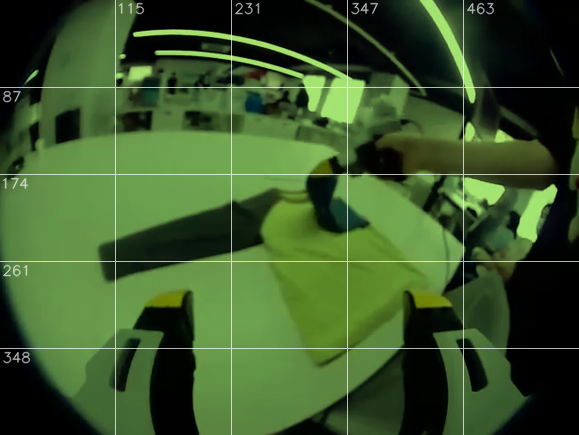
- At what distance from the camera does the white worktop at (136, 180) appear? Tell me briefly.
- Depth: 15.2 in.
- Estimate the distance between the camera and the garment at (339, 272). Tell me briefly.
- Estimated at 13.6 in.
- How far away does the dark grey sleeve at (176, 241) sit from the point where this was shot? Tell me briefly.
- 11.4 in from the camera.
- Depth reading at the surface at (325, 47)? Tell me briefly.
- I'd estimate 134.6 in.
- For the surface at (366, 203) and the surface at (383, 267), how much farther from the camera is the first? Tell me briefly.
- Something like 11.6 in.
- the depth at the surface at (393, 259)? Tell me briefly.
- 16.8 in.
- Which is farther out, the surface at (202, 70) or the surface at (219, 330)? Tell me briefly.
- The more distant is the surface at (202, 70).
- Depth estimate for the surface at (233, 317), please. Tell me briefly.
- I'd say 8.7 in.
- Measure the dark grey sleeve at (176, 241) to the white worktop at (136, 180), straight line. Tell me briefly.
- Around 11.2 in, point to point.
